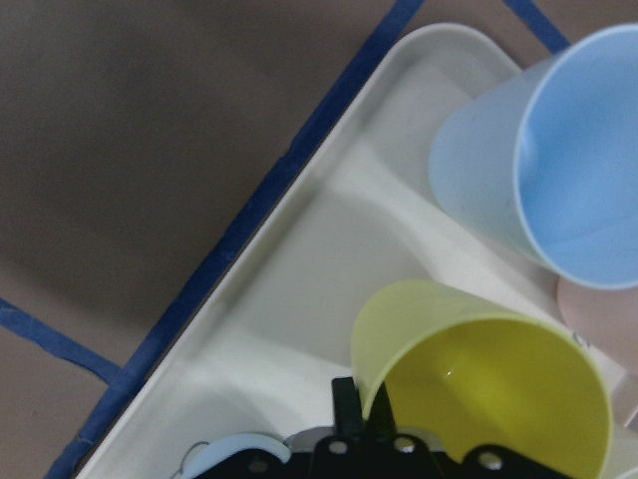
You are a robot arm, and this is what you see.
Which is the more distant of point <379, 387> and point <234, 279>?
Farther: point <234, 279>

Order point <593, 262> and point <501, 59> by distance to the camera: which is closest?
Point <593, 262> sits closer.

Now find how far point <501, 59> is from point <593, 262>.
I'd say 9.9 cm.

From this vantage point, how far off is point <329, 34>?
Somewhere near 19.6 cm.

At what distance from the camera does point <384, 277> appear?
Approximately 21.3 cm.

